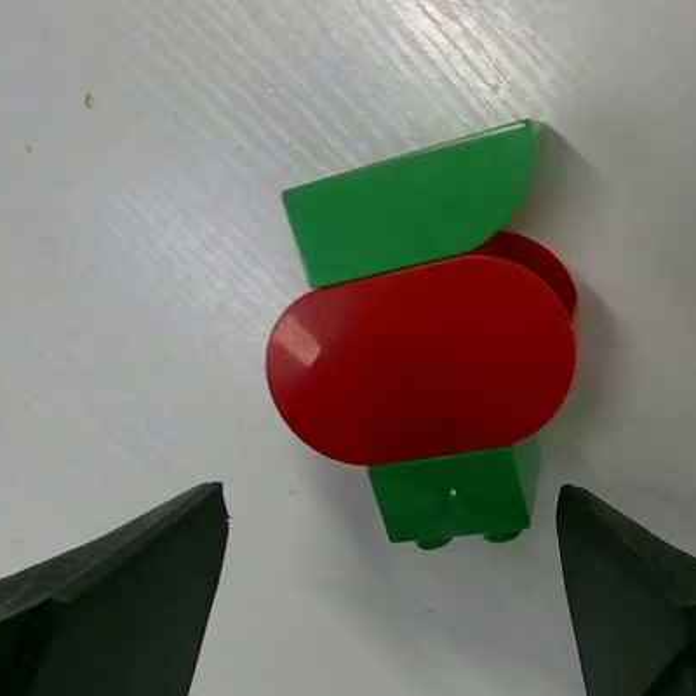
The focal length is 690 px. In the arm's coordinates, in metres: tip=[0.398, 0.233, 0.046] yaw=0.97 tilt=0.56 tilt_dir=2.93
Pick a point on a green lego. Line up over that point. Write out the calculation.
Green lego: pixel (428, 204)
Spot straight below the gripper: (388, 500)
Offset right in the image ≈ 0.009 m
Offset up in the image ≈ 0.062 m
Image right, in the arm's axes = (cos(yaw), sin(yaw)) = (cos(0.97), sin(0.97)) = (0.565, 0.825)
Image up, in the arm's axes = (-sin(yaw), cos(yaw)) = (-0.825, 0.565)
Move = offset right * image right + offset up * image up = 0.009 * (0.565, 0.825) + 0.062 * (-0.825, 0.565) = (-0.046, 0.042) m
Goal = tip + move = (0.398, 0.233) + (-0.046, 0.042) = (0.352, 0.275) m
Distance to move = sqrt((-0.046)^2 + 0.042^2) = 0.062 m
Lined up already (within 0.02 m)? 0.062 >= 0.02, so no
